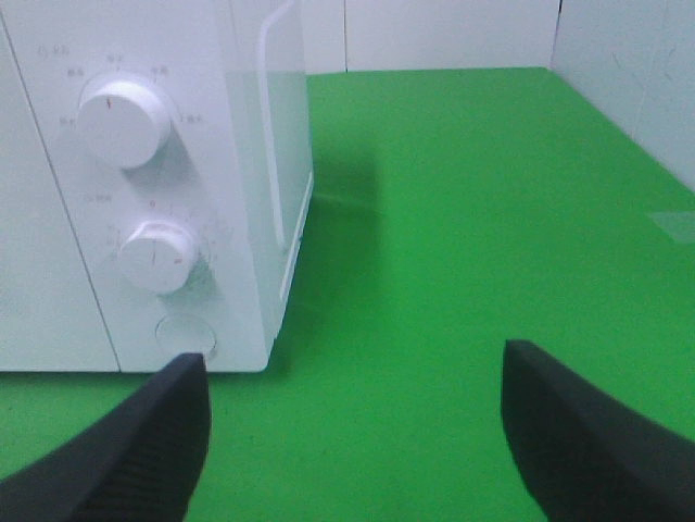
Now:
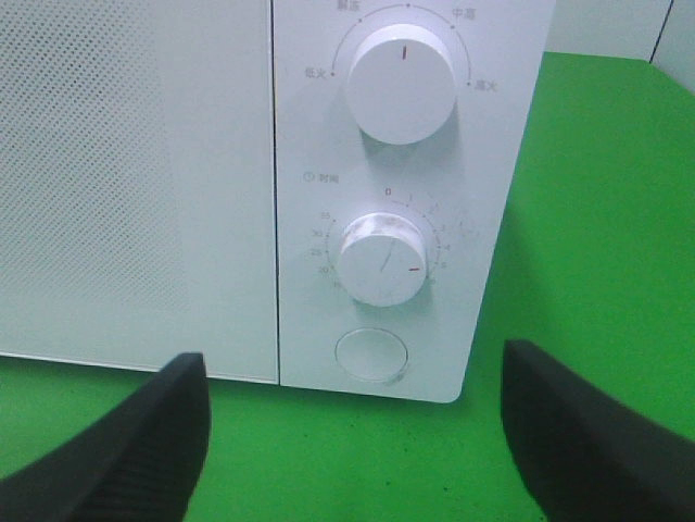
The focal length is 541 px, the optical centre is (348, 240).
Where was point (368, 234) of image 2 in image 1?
[134, 237]
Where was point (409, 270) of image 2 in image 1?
[175, 262]
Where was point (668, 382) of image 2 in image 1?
[463, 337]
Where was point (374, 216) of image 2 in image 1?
[145, 224]
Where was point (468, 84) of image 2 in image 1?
[181, 120]
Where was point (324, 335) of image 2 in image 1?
[142, 324]
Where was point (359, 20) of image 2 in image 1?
[87, 81]
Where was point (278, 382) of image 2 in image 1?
[119, 369]
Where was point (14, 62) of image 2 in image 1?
out of view
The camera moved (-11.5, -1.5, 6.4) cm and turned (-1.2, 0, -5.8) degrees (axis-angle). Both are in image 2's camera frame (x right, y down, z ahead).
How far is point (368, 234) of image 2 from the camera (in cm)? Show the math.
Match in image 1: (134, 237)
Lens distortion: small
Without the rotation = (134, 237) rotated by (1.2, 0, 5.8) degrees = (136, 204)
Disparity in x = 136 - 368 = -232 px
Pixels from centre = 136 - 348 = -212 px
Depth = (focal length × move right - pixels from centre × move ahead) / disparity = (541 × (-11.5) - (-212) × 6.4) / (-232) = (-6221.5 - (-1356.8)) / (-232) = -4864.7 / (-232) = 21.0 cm
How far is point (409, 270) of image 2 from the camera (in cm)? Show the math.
Match in image 1: (175, 262)
Lens distortion: small
Without the rotation = (175, 262) rotated by (1.2, 0, 5.8) degrees = (174, 233)
Disparity in x = 174 - 409 = -235 px
Pixels from centre = 174 - 348 = -174 px
Depth = (focal length × move right - pixels from centre × move ahead) / disparity = (541 × (-11.5) - (-174) × 6.4) / (-235) = (-6221.5 - (-1113.6)) / (-235) = -5107.9 / (-235) = 21.7 cm
